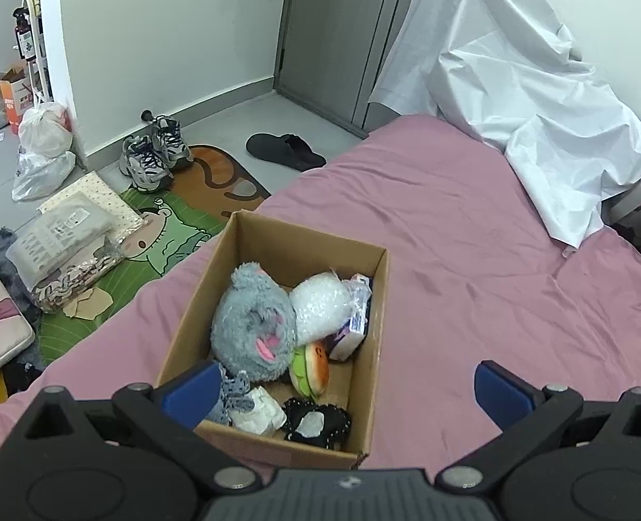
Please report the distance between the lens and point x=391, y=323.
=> approximately 421 millimetres
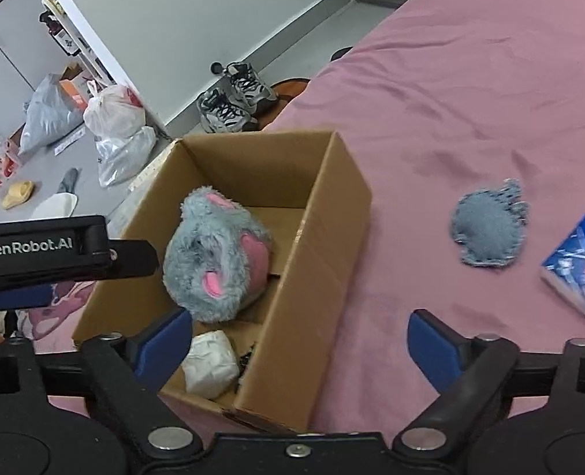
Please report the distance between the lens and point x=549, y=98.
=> approximately 341 millimetres
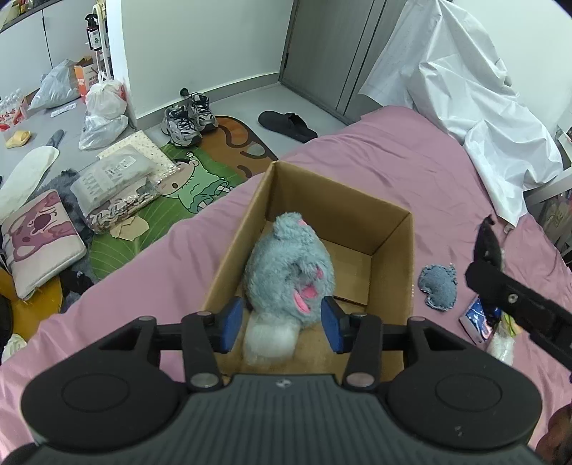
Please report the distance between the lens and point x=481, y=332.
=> approximately 265 millimetres
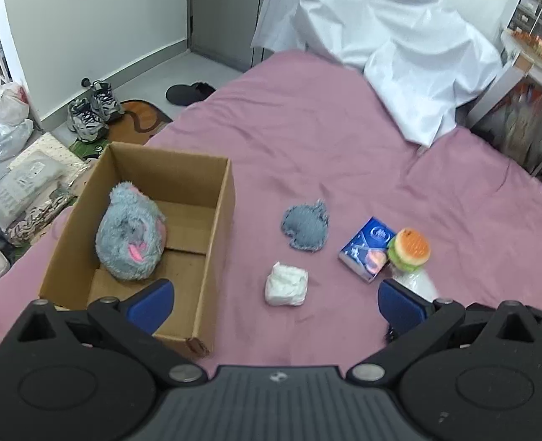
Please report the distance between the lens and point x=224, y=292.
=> approximately 349 millimetres
